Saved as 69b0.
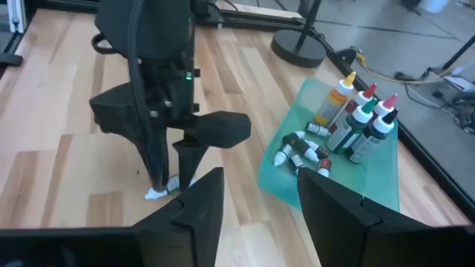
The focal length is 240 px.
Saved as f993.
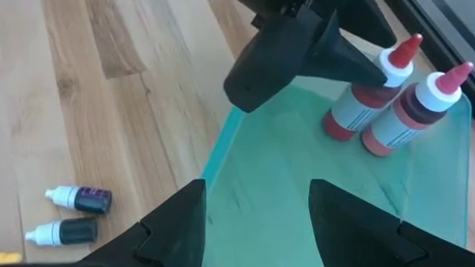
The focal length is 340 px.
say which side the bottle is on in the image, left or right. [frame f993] right
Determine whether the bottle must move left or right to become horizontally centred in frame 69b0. left
